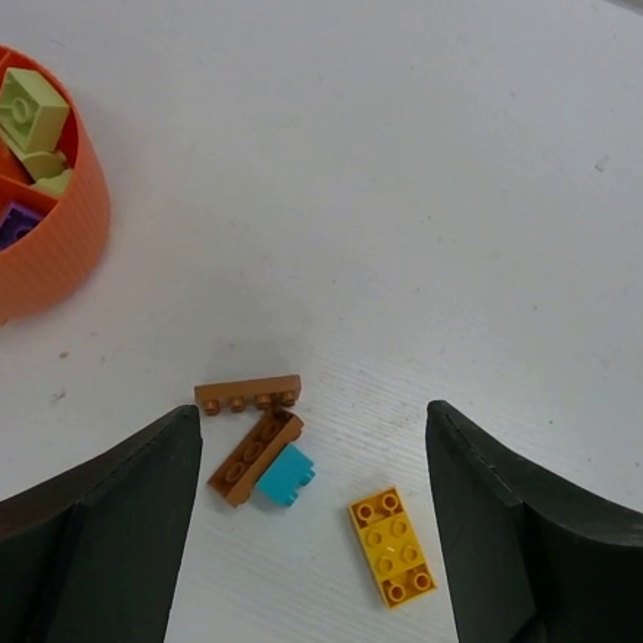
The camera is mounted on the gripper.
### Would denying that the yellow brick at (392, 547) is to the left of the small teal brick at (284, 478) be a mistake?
no

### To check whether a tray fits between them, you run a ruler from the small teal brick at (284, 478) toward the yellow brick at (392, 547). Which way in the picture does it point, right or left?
right

